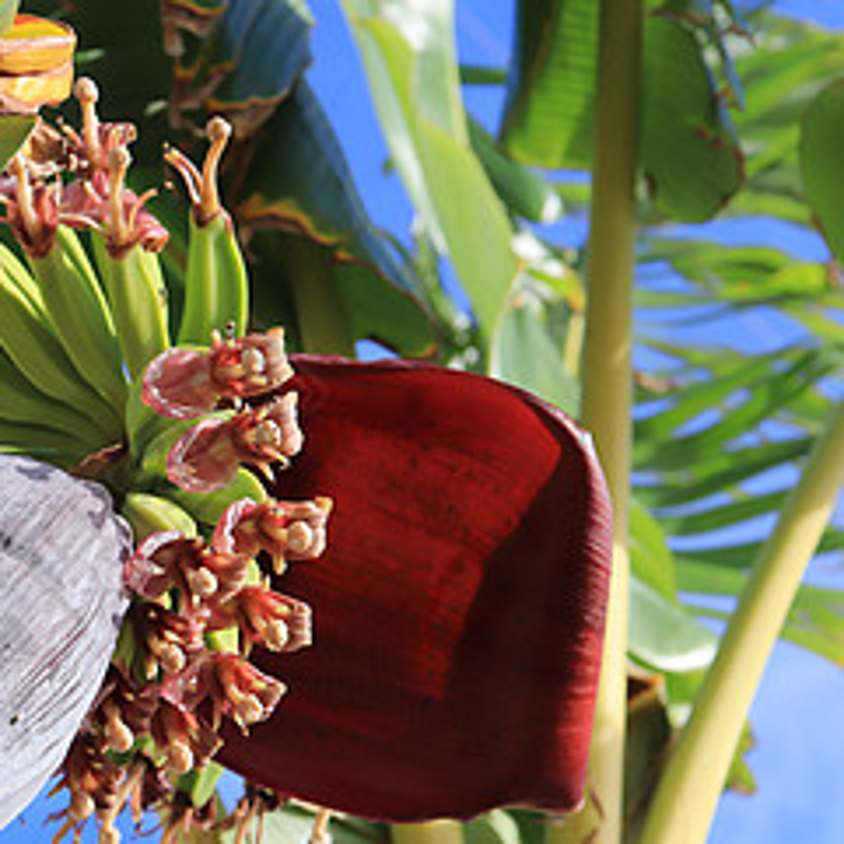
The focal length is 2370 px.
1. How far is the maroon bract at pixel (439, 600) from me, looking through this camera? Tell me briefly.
The maroon bract at pixel (439, 600) is at a depth of 80.8 cm.
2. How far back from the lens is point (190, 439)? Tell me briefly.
The camera is separated from point (190, 439) by 75.6 cm.
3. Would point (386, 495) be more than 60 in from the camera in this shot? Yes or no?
No.
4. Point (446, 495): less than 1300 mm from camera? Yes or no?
Yes.
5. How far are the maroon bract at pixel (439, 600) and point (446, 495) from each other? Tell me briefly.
Measured in 3D, the distance from the maroon bract at pixel (439, 600) to point (446, 495) is 3.6 cm.
